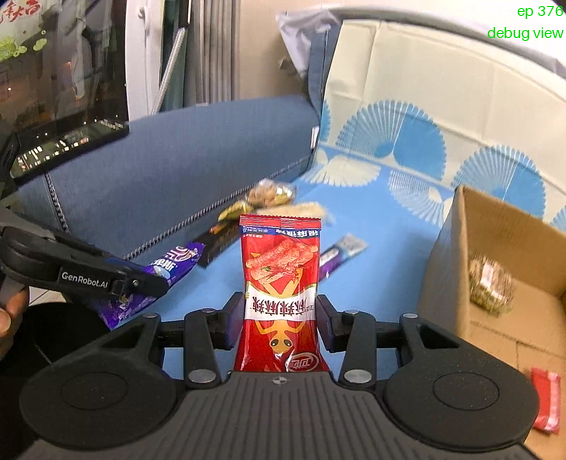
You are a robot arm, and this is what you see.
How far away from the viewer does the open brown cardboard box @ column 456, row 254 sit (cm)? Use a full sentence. The z-distance from the camera to the open brown cardboard box @ column 456, row 254 is 17.8 centimetres.
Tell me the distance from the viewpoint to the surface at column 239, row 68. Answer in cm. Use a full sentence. Looking through the camera, the surface at column 239, row 68 is about 91.5 centimetres away.
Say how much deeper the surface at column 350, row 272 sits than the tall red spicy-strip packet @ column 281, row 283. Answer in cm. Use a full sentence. Compared with the tall red spicy-strip packet @ column 281, row 283, the surface at column 350, row 272 is farther from the lens by 19.1 centimetres.
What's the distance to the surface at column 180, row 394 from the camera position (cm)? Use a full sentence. The range from the camera to the surface at column 180, row 394 is 5.0 centimetres.
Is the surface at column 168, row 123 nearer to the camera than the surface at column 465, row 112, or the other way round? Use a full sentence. Depth-wise, of the surface at column 465, row 112 and the surface at column 168, row 123, the nearer is the surface at column 168, row 123.
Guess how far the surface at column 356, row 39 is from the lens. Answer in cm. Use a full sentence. The z-distance from the camera to the surface at column 356, row 39 is 51.2 centimetres.
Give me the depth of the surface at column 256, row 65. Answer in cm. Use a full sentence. As far as I can tell, the surface at column 256, row 65 is 87.0 centimetres from the camera.
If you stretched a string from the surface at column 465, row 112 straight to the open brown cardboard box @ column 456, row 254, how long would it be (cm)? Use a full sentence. The distance of the surface at column 465, row 112 from the open brown cardboard box @ column 456, row 254 is about 49.0 centimetres.
